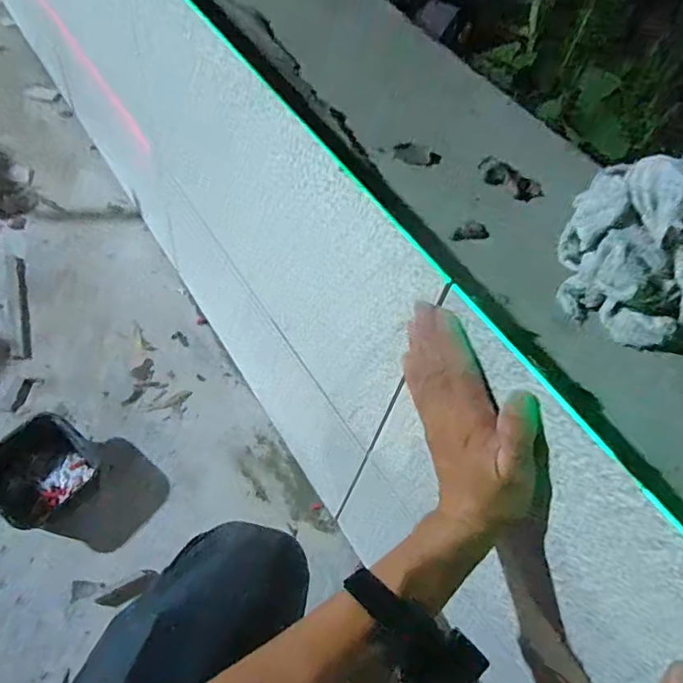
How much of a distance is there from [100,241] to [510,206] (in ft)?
3.106

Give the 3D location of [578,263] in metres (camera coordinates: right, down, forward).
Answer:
(0.178, -0.057, 0.408)

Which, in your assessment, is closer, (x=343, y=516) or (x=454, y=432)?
(x=454, y=432)

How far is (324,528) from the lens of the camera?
79.1cm

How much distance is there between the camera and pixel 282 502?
31.78 inches

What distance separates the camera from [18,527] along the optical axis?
72.6cm

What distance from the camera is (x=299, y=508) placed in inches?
31.73

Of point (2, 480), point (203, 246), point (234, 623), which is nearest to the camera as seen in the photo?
point (234, 623)

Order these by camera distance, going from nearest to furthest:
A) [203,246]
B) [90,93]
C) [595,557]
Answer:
[595,557]
[203,246]
[90,93]

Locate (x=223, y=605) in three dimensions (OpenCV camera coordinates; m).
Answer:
(-0.107, 0.239, 0.433)

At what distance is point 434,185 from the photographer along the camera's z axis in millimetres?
467

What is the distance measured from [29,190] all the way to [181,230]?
1.395 ft

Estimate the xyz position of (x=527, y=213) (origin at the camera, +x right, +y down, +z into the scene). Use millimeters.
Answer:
(154, -105, 453)

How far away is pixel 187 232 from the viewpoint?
1022 mm

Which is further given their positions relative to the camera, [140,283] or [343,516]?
[140,283]

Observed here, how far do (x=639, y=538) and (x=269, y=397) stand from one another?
0.666 meters

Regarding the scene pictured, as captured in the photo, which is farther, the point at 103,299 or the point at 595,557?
the point at 103,299

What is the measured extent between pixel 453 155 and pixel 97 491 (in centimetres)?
69.2

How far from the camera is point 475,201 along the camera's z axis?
0.460 metres

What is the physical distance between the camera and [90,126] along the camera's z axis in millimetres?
1257

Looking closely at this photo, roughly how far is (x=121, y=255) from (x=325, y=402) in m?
0.583

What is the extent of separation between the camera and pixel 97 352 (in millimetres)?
932

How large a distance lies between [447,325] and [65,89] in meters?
1.364
